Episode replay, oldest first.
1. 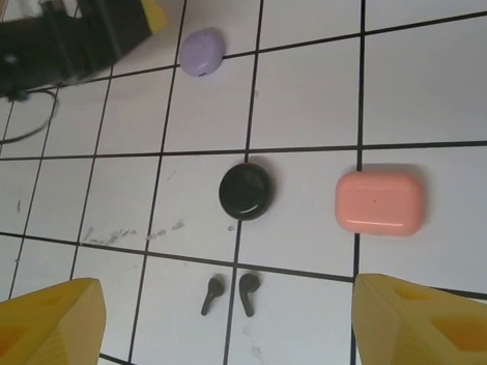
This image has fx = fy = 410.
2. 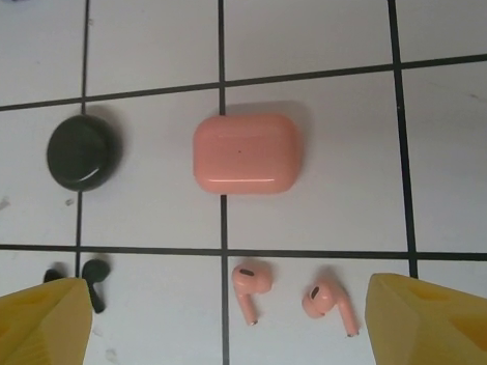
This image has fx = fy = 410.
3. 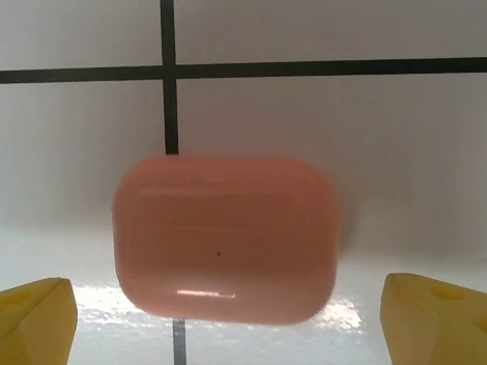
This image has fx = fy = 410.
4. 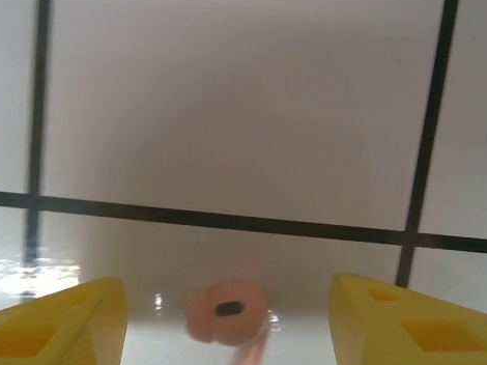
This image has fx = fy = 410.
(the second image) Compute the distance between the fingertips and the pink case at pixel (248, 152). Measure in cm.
13.1 centimeters
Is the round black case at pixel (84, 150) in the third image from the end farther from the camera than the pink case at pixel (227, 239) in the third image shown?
yes
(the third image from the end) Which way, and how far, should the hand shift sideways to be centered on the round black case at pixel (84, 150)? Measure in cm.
left: 8.6 centimeters
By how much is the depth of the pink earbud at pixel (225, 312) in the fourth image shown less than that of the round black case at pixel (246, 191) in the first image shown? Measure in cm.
24.2 centimeters
